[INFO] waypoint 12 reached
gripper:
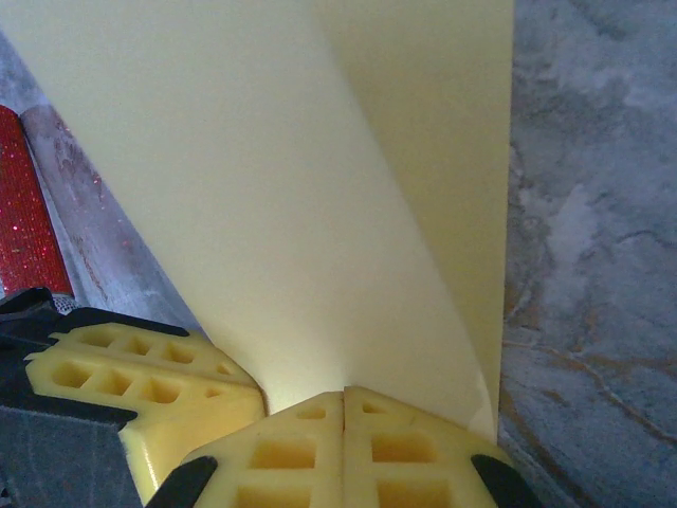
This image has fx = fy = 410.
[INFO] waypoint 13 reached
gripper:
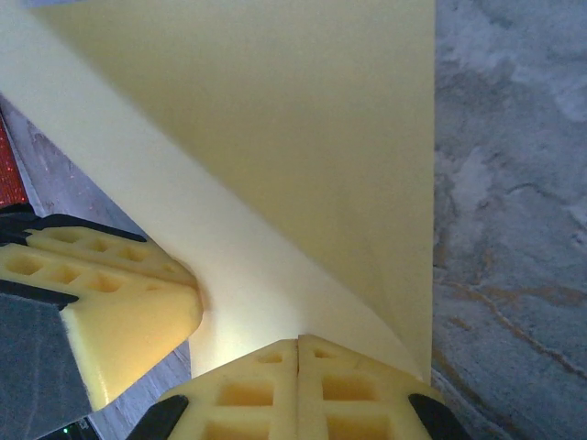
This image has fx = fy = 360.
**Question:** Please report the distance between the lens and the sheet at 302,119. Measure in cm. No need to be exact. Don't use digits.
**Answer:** eight centimetres

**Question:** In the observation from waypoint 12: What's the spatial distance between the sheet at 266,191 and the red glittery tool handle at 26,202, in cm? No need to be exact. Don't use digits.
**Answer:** thirty-one centimetres

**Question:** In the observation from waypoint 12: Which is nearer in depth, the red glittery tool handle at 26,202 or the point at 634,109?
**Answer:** the point at 634,109

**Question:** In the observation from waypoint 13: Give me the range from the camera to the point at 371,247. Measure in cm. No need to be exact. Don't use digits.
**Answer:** seven centimetres

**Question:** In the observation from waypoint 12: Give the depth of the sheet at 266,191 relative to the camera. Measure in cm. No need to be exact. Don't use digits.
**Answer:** ten centimetres

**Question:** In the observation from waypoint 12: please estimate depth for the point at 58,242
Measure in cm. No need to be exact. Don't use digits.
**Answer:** thirty-four centimetres

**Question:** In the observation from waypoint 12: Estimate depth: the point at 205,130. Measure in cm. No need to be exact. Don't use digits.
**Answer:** eleven centimetres

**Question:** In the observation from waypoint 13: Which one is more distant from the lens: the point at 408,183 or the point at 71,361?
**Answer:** the point at 71,361

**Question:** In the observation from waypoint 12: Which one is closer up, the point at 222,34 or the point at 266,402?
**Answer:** the point at 222,34

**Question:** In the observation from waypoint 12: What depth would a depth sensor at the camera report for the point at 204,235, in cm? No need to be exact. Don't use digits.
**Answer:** thirteen centimetres

